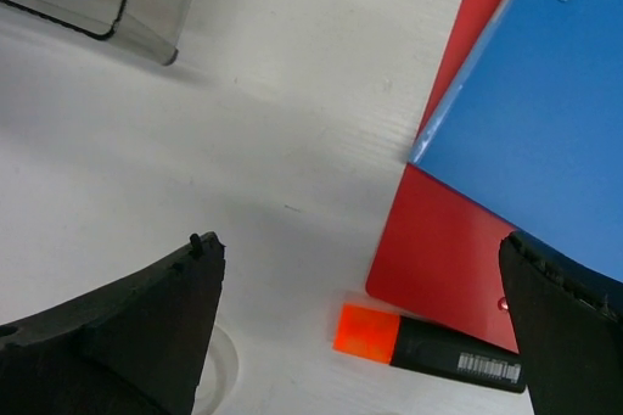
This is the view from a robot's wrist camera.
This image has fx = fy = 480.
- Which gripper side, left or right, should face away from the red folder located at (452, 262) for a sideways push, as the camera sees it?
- left
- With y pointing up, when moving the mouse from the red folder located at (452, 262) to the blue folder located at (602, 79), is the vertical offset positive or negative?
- positive
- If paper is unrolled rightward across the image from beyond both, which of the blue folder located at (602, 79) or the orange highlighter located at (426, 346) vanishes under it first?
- the orange highlighter
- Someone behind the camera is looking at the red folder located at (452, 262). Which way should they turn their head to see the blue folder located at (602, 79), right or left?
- right
